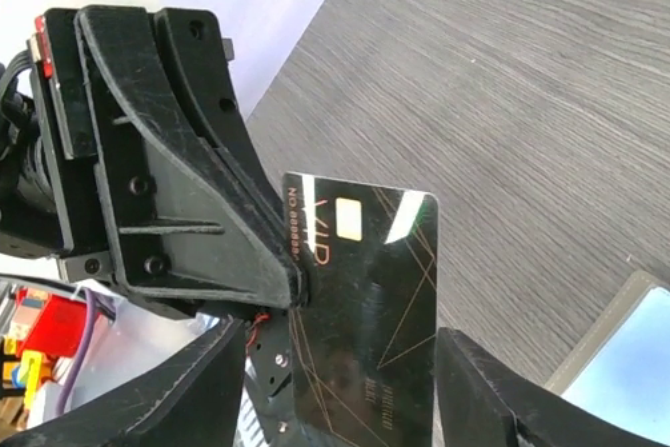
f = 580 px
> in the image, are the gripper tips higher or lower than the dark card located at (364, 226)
lower
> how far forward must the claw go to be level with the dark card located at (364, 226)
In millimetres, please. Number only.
23
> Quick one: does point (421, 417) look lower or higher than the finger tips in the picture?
lower
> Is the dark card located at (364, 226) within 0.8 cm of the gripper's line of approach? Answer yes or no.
no
